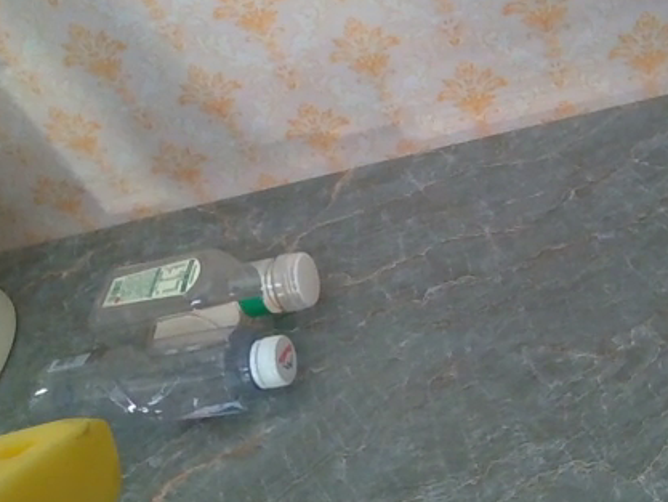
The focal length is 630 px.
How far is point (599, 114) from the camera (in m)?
0.509
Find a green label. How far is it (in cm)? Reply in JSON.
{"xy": [159, 281], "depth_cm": 44.6}
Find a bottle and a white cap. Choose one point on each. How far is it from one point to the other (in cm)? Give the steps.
Bottle: at (205, 377), depth ≈ 39.5 cm
White cap: at (274, 356), depth ≈ 39.2 cm
Gap across the image ≈ 4.7 cm
Depth gap = 39.5 - 39.2 = 0.3 cm
Total distance = √(gap across the image² + depth gap²) = √(4.7² + 0.3²) = 4.7 cm
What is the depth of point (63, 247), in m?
0.623
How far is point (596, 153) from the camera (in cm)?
48.1
